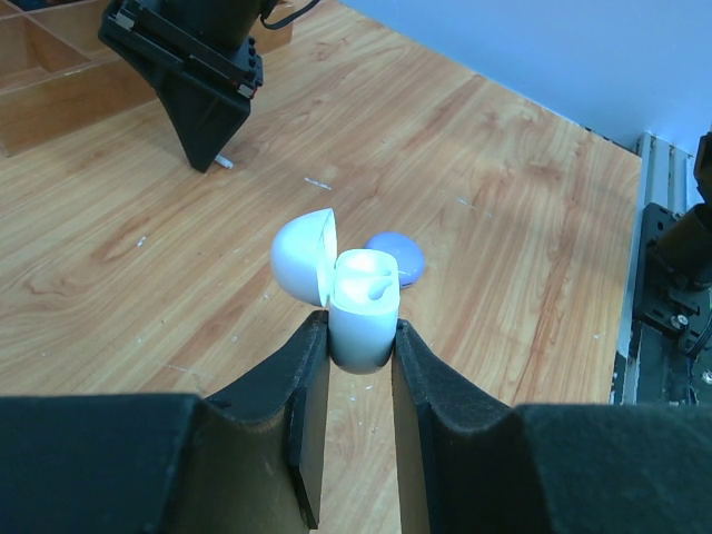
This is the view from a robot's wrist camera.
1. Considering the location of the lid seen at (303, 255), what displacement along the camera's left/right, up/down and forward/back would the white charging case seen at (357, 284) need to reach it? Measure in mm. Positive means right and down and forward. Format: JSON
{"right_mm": -15, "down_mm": -8, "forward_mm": -8}
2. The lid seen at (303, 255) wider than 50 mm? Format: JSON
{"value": false}
